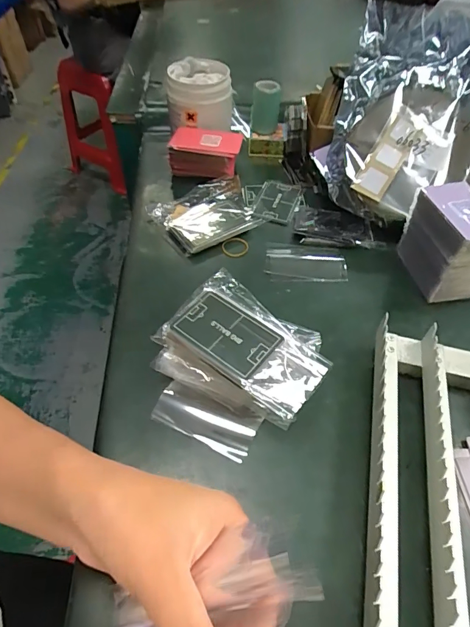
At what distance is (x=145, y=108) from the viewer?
26.64 inches

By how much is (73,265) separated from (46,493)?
56.51 inches

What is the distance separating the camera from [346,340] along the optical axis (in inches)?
15.43

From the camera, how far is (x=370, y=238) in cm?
49.1

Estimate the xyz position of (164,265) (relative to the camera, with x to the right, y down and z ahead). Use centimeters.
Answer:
(-8.2, -5.6, 45.6)

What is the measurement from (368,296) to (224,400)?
20.3cm

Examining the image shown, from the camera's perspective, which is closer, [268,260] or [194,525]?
[194,525]

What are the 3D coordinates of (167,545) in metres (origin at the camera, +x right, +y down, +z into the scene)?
(-0.032, 0.111, 0.187)

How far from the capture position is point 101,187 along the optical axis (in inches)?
72.91

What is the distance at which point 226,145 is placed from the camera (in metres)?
0.539

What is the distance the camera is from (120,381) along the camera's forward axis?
0.360 meters

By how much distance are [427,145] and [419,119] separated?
31 millimetres

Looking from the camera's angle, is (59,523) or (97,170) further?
(97,170)

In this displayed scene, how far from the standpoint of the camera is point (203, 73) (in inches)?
22.63

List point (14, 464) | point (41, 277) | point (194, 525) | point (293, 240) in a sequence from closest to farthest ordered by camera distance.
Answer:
point (194, 525), point (14, 464), point (293, 240), point (41, 277)

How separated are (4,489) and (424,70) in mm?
589

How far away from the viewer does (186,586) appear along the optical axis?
0.586 ft

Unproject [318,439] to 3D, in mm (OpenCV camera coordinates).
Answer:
(69, 105, 325)

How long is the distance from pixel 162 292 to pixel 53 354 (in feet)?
3.290

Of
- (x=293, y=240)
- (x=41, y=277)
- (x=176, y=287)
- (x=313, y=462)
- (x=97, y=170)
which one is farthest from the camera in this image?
(x=97, y=170)

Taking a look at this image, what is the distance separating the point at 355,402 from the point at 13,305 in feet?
4.476

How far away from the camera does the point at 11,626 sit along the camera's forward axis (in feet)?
1.121

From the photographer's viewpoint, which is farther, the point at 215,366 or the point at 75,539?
the point at 215,366
